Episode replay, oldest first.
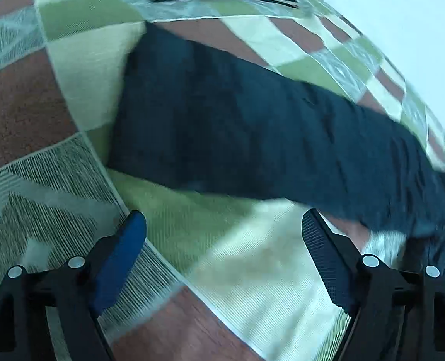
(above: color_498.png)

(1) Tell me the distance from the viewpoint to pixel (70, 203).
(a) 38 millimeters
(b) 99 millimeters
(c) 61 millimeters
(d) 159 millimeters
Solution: (b) 99 millimeters
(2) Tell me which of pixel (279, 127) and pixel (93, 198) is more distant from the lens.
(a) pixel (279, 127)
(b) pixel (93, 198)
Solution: (a) pixel (279, 127)
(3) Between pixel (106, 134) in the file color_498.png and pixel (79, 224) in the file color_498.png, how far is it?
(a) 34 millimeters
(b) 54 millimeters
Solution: (b) 54 millimeters
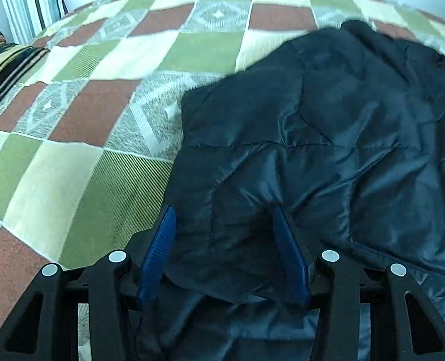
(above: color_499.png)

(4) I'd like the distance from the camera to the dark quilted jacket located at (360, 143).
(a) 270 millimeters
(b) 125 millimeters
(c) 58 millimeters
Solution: (b) 125 millimeters
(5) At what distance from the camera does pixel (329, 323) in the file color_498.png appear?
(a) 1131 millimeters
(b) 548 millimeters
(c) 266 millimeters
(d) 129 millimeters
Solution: (d) 129 millimeters
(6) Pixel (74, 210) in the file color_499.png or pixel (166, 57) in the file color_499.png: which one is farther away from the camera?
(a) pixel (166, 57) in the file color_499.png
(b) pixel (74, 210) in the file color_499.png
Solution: (a) pixel (166, 57) in the file color_499.png
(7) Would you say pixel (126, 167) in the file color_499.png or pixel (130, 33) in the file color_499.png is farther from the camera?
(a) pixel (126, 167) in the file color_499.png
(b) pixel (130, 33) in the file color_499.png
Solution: (b) pixel (130, 33) in the file color_499.png
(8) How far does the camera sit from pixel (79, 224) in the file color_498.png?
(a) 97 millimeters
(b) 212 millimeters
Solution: (a) 97 millimeters
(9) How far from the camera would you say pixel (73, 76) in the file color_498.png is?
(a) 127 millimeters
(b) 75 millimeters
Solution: (a) 127 millimeters
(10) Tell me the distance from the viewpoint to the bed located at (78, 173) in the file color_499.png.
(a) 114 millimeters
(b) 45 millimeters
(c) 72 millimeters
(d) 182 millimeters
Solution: (d) 182 millimeters
